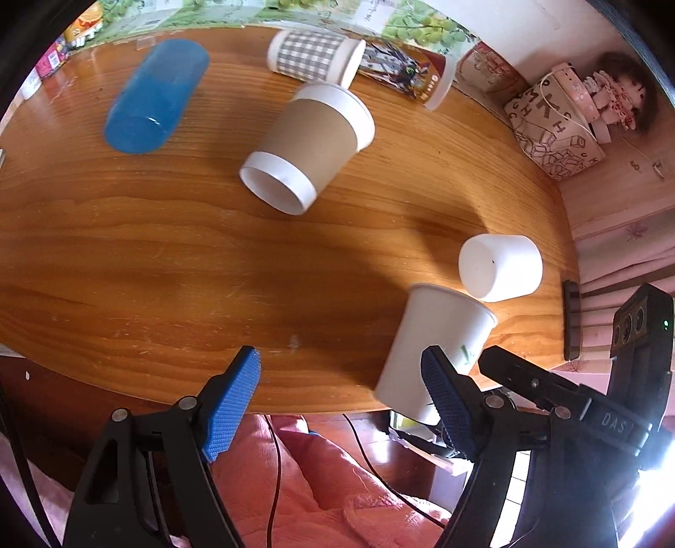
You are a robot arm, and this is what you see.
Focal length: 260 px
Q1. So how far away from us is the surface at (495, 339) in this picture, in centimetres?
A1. About 24.3 centimetres

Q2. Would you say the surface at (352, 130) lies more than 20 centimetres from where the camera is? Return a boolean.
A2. False

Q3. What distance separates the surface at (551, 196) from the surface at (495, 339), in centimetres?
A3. About 39.2 centimetres

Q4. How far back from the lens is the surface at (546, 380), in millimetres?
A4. About 94 millimetres

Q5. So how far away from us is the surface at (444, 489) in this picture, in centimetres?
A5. About 85.1 centimetres

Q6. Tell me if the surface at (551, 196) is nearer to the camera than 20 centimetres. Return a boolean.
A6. False

